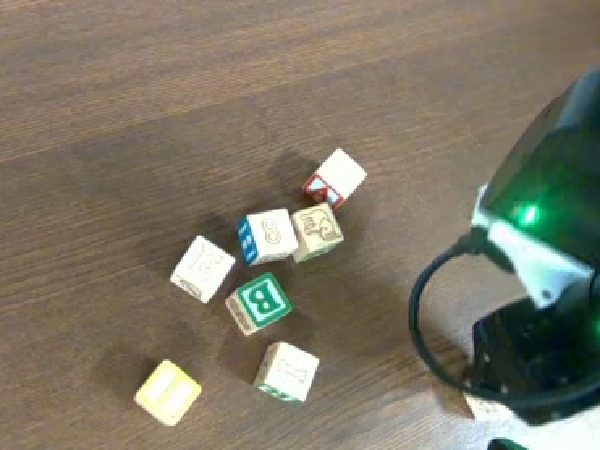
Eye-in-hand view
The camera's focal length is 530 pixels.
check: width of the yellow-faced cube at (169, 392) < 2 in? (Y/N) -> Y.
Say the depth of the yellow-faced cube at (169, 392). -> Approximately 321 mm.
